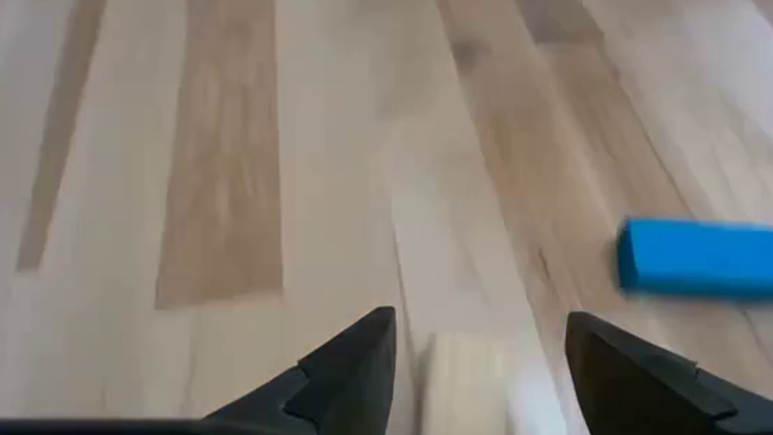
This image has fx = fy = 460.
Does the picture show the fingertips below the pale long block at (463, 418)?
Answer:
no
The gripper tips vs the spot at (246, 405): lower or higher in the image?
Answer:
higher
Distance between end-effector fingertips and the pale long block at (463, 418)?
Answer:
5.2 cm
